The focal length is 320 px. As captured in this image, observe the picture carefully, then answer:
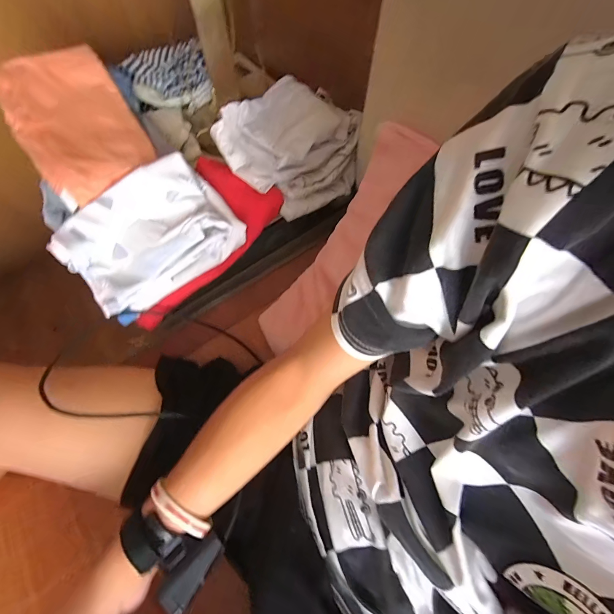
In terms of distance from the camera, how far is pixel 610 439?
0.158m

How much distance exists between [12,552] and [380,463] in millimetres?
525

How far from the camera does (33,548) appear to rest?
1.388 ft

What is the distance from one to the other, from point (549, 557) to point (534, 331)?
18.3cm

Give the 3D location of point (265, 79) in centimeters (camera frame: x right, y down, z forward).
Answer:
(-10.2, -54.3, 74.9)

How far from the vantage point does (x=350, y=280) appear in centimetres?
23.7

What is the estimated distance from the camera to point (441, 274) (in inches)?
7.35

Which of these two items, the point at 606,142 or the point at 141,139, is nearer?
the point at 606,142

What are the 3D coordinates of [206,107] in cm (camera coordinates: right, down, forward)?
(-20.4, -40.1, 62.2)

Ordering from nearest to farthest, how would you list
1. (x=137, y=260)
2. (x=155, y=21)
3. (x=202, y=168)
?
(x=137, y=260), (x=202, y=168), (x=155, y=21)

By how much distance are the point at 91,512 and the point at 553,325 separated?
2.098ft

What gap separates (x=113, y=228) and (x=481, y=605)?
56.3 centimetres

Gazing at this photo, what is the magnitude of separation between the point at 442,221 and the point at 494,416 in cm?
11.9

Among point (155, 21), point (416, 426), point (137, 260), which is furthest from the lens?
point (155, 21)

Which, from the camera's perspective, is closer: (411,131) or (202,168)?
(411,131)

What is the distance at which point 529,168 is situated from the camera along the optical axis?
13.6 cm

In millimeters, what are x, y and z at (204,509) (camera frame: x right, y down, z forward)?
(-102, 199, 309)

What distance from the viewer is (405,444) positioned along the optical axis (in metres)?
0.289

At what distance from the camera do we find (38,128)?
0.457m

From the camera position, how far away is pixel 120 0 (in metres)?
0.818

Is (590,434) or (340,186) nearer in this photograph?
(590,434)

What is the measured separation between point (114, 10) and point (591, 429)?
129.2 centimetres

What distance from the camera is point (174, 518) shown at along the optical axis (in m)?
0.293
